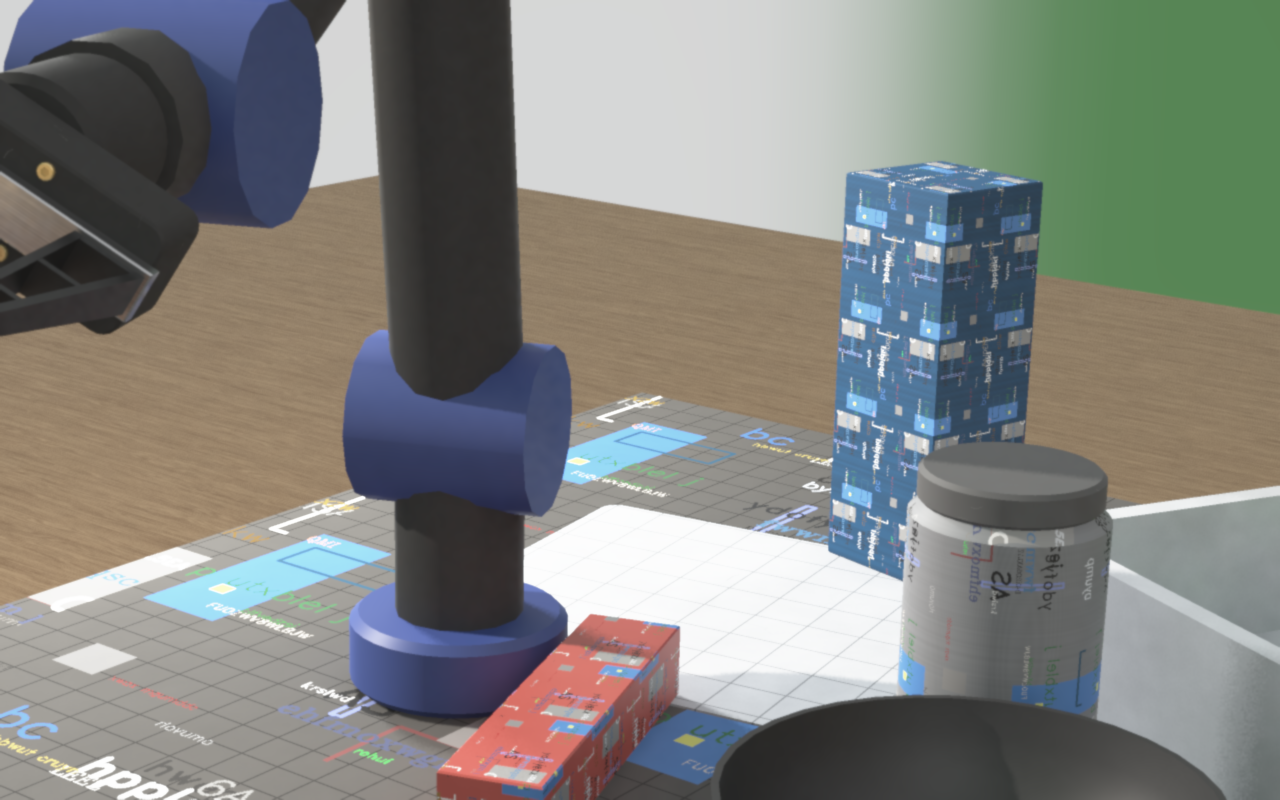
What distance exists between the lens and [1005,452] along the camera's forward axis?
3.211 feet

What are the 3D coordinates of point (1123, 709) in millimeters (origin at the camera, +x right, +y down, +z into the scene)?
(213, 137, 1033)

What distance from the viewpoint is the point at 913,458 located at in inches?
47.86

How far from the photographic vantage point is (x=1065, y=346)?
5374mm

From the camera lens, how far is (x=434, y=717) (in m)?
1.05

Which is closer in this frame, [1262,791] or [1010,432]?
[1262,791]

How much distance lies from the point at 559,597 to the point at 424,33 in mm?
354

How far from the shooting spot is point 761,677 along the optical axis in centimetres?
110.5

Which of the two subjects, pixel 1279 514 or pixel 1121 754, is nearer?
pixel 1121 754

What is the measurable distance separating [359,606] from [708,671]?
16.8cm

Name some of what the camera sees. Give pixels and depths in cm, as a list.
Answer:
- jar [1006, 576]: 92.7 cm

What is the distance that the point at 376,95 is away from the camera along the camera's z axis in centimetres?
98.8

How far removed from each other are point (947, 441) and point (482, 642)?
296mm

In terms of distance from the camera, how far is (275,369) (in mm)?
5005

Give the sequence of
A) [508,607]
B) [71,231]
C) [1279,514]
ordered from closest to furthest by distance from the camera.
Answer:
[71,231], [508,607], [1279,514]

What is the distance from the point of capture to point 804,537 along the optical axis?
1306 mm

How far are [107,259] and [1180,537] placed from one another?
2.113ft

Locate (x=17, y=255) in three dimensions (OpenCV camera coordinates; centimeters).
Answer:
(-17.4, -4.0, 65.4)
